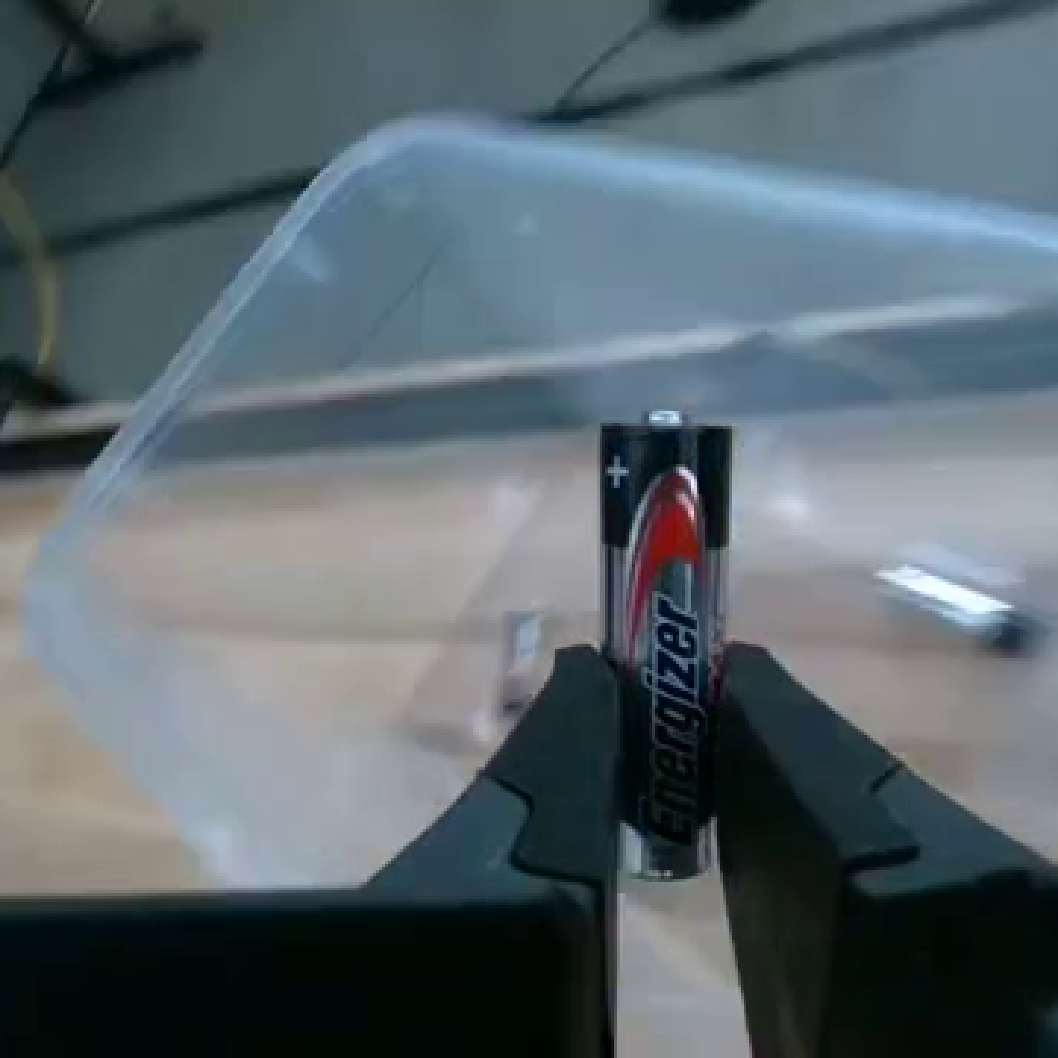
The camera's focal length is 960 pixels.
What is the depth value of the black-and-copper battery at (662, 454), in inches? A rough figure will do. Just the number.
4

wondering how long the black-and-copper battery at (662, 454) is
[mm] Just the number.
46

